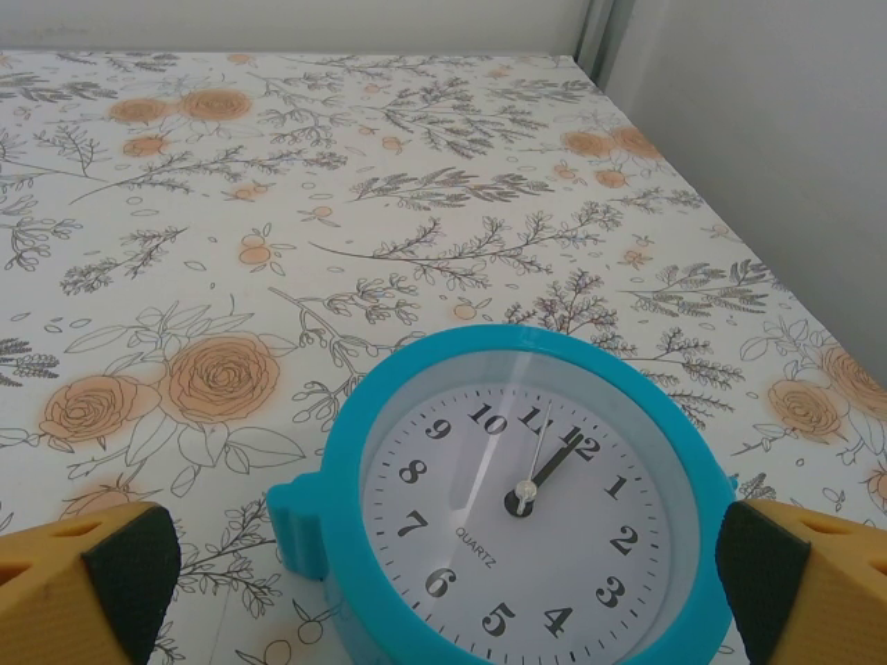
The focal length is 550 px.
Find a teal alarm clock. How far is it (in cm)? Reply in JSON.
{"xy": [513, 504], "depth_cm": 14.5}
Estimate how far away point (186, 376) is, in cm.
19.2
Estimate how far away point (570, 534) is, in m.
0.14
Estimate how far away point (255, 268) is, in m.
0.23
